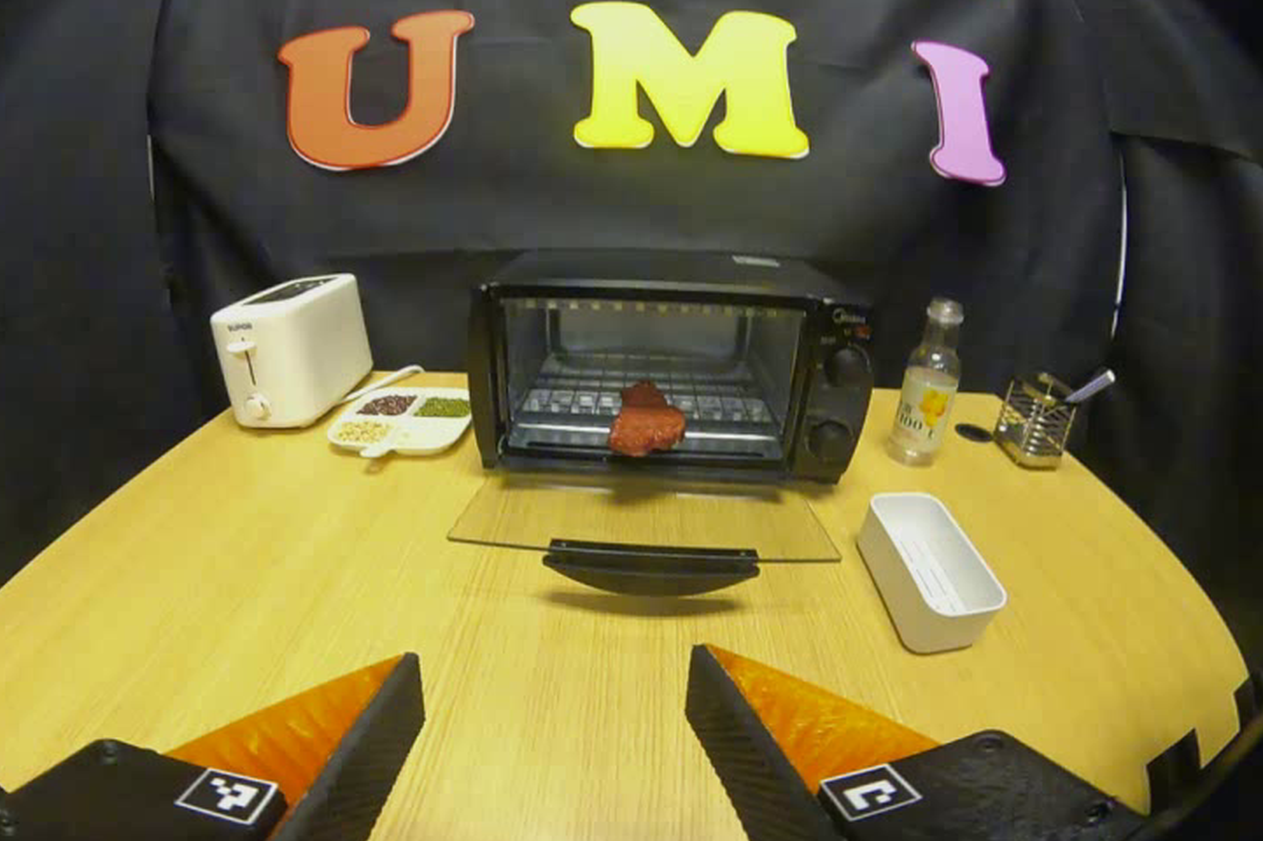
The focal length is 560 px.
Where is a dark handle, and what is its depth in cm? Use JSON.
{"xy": [647, 566], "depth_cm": 31.6}
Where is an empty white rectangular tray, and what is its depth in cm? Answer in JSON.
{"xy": [929, 570], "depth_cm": 34.1}
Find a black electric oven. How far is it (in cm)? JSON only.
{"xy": [671, 354], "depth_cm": 64.1}
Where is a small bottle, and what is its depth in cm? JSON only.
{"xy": [925, 384], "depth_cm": 44.2}
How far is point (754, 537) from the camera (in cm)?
40.3
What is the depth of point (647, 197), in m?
0.656
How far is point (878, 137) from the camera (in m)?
0.579
